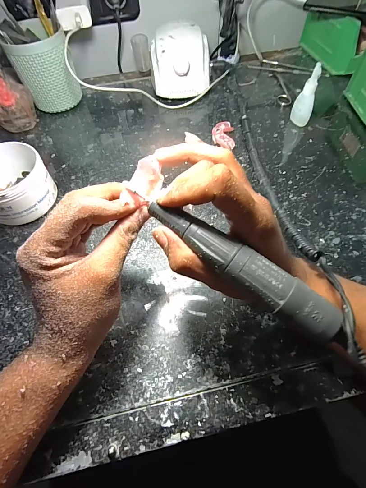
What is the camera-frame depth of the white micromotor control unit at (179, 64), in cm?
47.7
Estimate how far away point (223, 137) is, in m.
0.413
